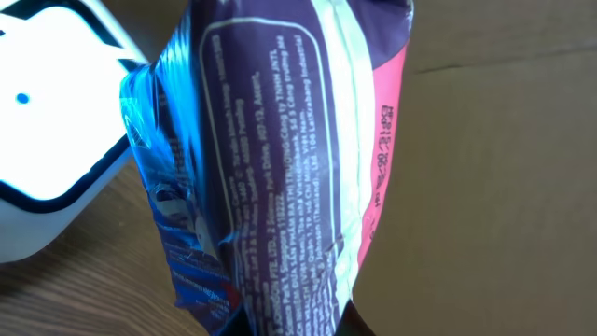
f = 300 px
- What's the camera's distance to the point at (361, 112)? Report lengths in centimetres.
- About 7 cm.
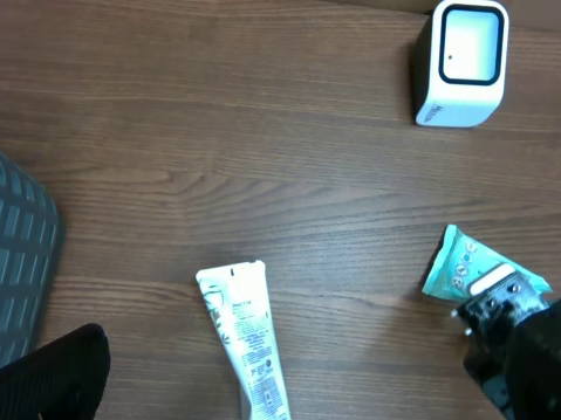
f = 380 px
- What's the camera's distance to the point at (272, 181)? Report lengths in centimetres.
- About 44 cm.
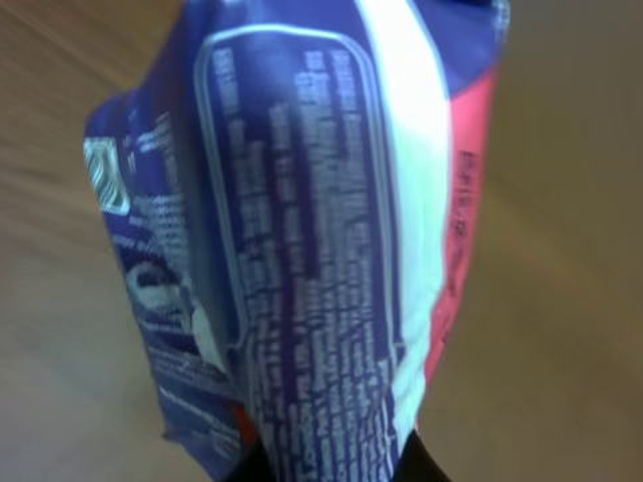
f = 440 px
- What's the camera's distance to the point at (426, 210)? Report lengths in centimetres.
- About 7 cm.
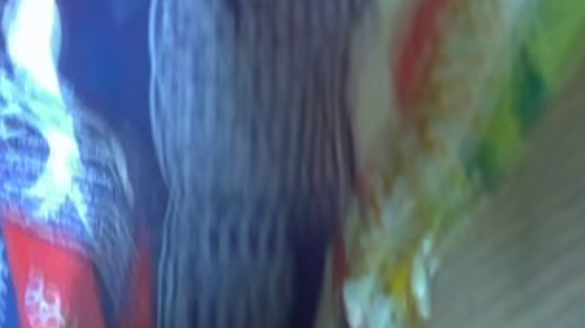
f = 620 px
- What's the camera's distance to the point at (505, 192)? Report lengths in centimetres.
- About 16 cm.
